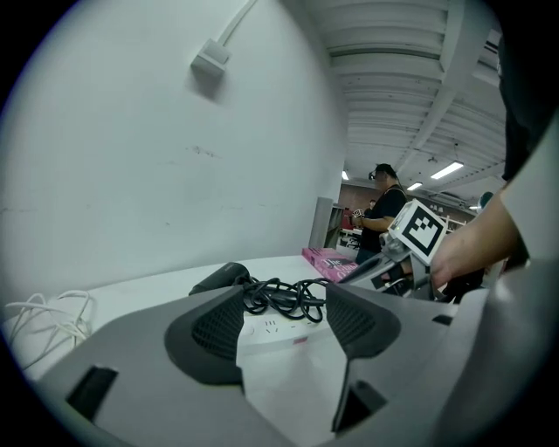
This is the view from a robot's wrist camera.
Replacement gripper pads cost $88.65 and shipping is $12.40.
[request] Give me the range from the camera to the power strip located at (271,331). (in cm) A rough figure will do. Tell me briefly.
[reply] Somewhere near 16 centimetres.
[request] how far the point at (263,228) from the point at (196,172)
(in cm) A rough figure will do. Answer in a sentence.
[reply] I'd say 35 centimetres.
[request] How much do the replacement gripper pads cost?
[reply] The replacement gripper pads cost $88.65.
[request] distance the power strip located at (271,331) and the point at (220,203)
(in cm) A rough figure will do. Answer in a sentence.
[reply] I'd say 35 centimetres.
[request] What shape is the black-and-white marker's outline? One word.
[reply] Square
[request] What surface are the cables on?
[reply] The cables are on a white tabletop.
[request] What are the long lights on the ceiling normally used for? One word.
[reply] Lighting
